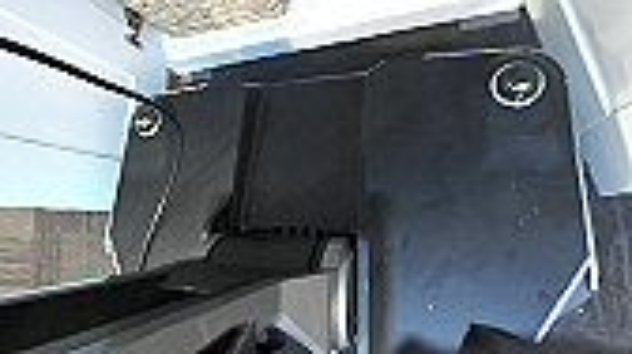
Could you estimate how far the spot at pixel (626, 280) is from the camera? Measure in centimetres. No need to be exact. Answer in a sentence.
The spot at pixel (626, 280) lies at roughly 53 cm from the camera.

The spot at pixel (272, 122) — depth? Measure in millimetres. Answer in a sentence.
The spot at pixel (272, 122) has a depth from the camera of 522 mm.

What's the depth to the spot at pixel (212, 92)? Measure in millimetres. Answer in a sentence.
From where the picture was taken, the spot at pixel (212, 92) is about 530 mm away.

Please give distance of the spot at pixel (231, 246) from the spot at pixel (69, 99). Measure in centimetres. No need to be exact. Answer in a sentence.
The spot at pixel (231, 246) and the spot at pixel (69, 99) sit about 45 cm from each other.

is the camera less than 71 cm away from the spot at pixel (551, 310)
Yes

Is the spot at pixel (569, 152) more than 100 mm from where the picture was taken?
Yes

